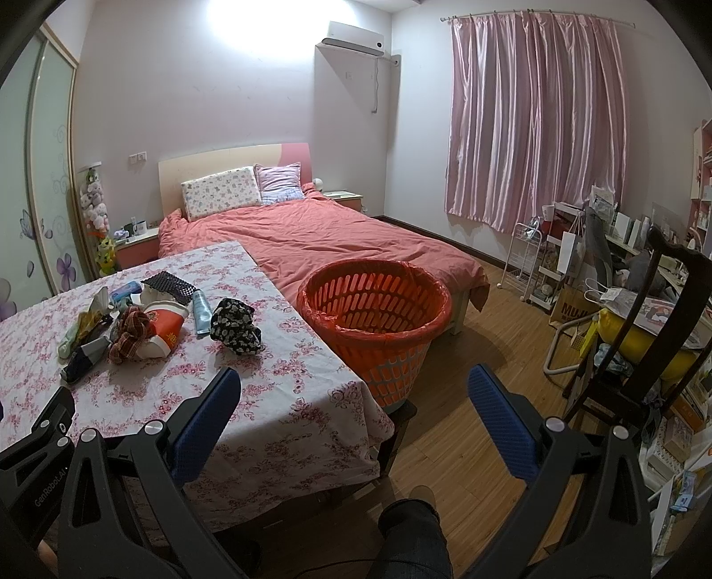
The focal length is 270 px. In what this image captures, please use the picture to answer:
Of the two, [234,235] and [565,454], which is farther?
[234,235]

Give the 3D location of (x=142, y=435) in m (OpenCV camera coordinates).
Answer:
(-0.064, 0.043, 0.054)

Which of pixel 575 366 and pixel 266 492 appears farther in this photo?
pixel 575 366

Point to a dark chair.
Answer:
(659, 339)

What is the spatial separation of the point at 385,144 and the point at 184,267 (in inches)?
123.76

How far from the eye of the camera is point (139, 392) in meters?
0.237

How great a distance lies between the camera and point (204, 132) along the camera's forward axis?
6.069ft

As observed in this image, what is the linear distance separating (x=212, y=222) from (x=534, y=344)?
2320 millimetres

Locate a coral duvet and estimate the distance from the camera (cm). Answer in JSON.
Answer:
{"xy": [338, 241], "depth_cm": 147.3}

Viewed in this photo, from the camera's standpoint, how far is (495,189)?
7.008 feet

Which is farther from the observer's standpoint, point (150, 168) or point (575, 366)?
point (150, 168)

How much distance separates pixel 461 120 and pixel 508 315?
188.3 cm

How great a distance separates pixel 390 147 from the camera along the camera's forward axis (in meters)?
3.045

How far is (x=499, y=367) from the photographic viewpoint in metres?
1.250

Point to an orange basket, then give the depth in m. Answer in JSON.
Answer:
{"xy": [374, 312], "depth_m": 0.649}

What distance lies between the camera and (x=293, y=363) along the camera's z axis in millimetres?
313

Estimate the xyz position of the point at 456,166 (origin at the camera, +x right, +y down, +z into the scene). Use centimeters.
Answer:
(99.5, -122.5, 240.5)

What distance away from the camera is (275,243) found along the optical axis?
142.7 cm

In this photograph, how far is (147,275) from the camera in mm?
502

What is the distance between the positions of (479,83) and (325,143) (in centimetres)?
170.5
